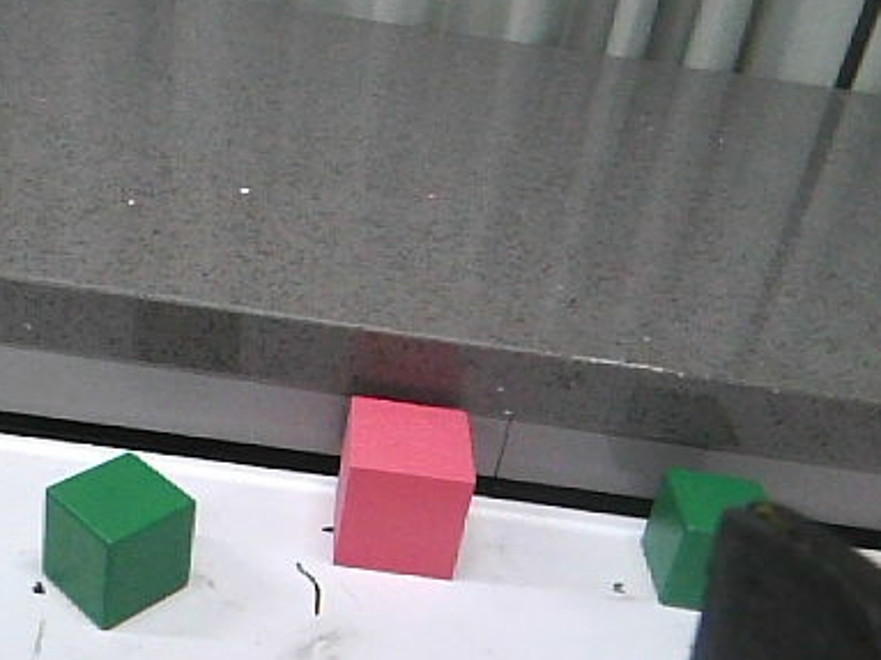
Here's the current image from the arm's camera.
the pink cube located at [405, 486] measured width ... 6.1 centimeters
